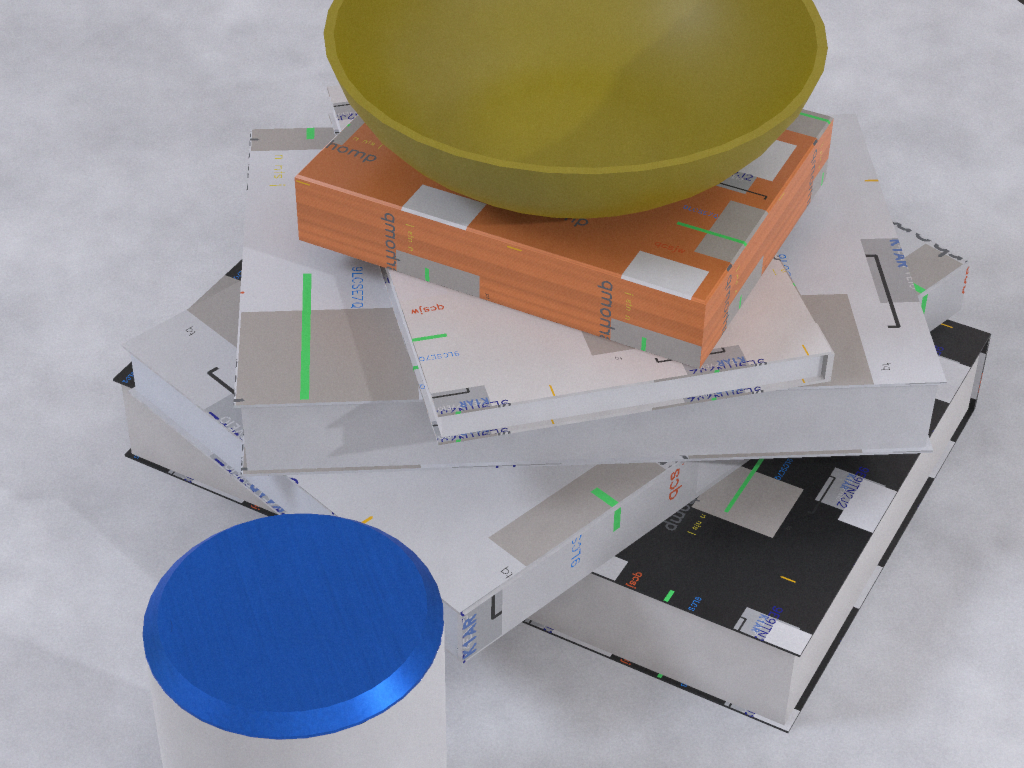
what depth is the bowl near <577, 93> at 0.647 m
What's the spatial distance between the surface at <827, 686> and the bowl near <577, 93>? 0.201 m
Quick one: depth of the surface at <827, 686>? 0.628 m
